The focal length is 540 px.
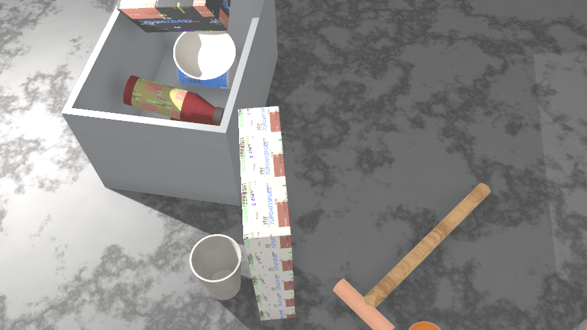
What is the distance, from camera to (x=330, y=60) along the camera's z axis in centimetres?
118.7

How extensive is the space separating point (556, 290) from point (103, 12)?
1.12m

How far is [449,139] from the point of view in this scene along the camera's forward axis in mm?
1063

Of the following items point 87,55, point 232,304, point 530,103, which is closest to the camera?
point 232,304

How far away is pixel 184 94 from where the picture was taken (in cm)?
97.1

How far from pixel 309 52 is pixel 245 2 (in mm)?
199

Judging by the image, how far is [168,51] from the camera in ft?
3.96

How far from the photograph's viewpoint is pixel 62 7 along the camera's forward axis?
1303mm

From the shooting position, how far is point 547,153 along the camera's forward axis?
104.1 centimetres

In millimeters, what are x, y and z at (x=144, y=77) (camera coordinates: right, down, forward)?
(-303, -178, 1107)

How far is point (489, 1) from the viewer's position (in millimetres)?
1284

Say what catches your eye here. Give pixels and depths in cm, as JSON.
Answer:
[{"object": "hammer", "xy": [405, 265], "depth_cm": 89.2}, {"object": "box", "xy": [266, 212], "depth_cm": 64.4}, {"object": "bottle", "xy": [169, 101], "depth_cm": 96.3}, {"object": "cup", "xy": [217, 265], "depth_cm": 90.4}]

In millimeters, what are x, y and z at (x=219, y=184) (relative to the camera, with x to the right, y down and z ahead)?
(-128, 34, 937)

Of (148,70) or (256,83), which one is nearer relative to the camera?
(256,83)

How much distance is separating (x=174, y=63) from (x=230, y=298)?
1.815ft

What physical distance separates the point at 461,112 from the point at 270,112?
0.53m

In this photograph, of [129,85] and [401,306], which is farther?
[129,85]

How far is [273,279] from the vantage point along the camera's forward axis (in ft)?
2.41
